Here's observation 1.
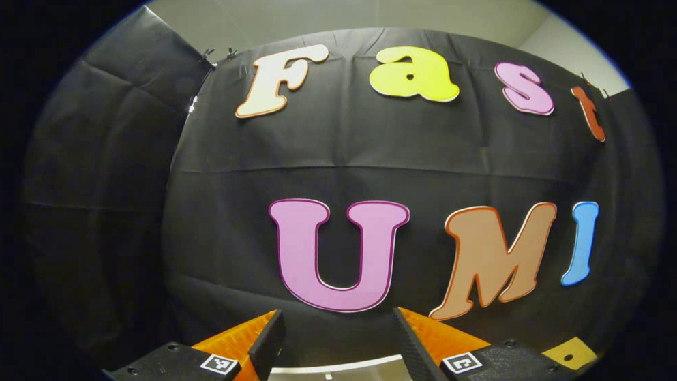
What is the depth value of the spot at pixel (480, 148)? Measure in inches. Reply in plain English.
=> Relative to the camera, the spot at pixel (480, 148) sits at a depth of 15 inches.
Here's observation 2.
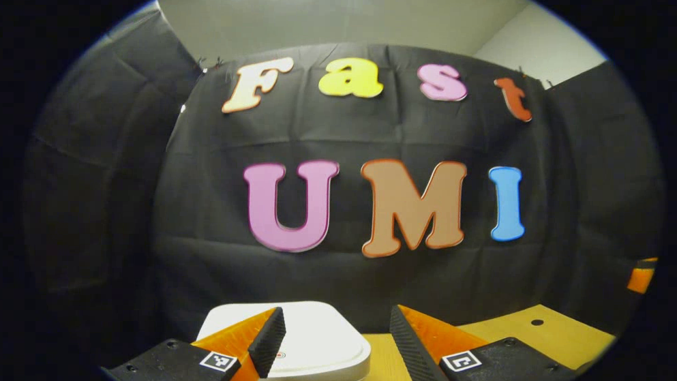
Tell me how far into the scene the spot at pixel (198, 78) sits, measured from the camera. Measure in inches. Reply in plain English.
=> The range from the camera to the spot at pixel (198, 78) is 31 inches.
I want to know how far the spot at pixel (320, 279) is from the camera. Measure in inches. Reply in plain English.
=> From the lens, the spot at pixel (320, 279) is about 22 inches away.
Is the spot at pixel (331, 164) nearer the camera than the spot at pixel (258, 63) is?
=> Yep.
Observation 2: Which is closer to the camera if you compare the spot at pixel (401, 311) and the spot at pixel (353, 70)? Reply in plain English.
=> Looking at the spot at pixel (401, 311) and the spot at pixel (353, 70), the camera sits closer to the spot at pixel (401, 311).
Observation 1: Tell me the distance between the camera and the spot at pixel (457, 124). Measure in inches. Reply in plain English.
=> The scene depth at the spot at pixel (457, 124) is 16 inches.
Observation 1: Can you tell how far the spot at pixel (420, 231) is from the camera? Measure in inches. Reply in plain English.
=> Relative to the camera, the spot at pixel (420, 231) sits at a depth of 15 inches.
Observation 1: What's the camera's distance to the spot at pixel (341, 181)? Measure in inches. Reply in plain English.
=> The depth of the spot at pixel (341, 181) is 17 inches.
